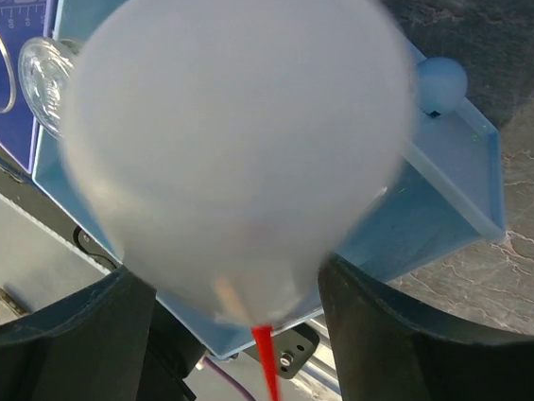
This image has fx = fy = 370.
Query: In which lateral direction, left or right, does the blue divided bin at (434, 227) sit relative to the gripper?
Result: Right
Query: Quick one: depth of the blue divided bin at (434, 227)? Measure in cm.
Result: 12.2 cm
